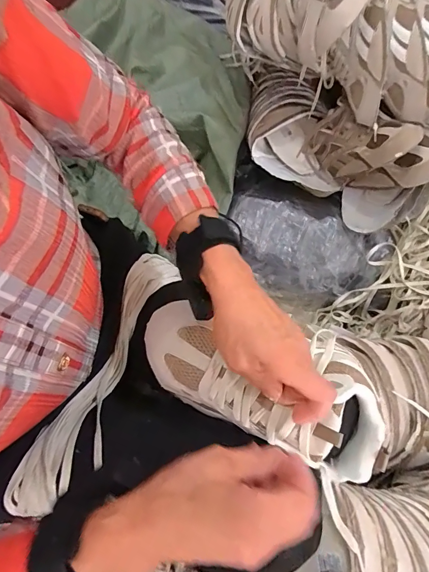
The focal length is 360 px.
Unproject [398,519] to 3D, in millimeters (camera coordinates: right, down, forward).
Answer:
(183, 231, 360)

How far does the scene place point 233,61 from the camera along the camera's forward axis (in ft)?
2.73

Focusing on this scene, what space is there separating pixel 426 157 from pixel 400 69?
151mm

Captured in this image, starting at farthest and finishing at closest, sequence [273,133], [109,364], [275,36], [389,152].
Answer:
[273,133] > [275,36] > [389,152] > [109,364]

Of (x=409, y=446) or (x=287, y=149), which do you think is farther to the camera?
(x=287, y=149)

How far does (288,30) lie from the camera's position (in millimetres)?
634

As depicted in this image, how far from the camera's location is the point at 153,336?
36.6cm

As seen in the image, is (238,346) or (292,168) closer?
(238,346)

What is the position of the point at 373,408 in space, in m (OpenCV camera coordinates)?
(0.150, 0.115, 0.340)

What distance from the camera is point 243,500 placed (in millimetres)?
220

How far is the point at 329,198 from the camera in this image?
76.9 cm

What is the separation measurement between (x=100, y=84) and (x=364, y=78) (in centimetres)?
51.1

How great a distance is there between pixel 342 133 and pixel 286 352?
56.0 cm

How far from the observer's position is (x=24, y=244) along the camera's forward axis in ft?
0.69

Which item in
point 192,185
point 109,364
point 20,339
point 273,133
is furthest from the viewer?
point 273,133

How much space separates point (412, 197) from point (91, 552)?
28.73 inches

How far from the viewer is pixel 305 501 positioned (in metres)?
0.23

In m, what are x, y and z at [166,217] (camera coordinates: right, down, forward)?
(-0.041, -0.060, 0.313)

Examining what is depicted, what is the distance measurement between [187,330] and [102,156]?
180mm

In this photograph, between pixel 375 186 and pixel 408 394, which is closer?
pixel 408 394

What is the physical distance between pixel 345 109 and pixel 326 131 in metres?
0.05

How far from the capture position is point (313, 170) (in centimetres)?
76.6

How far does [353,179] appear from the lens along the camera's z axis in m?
0.70
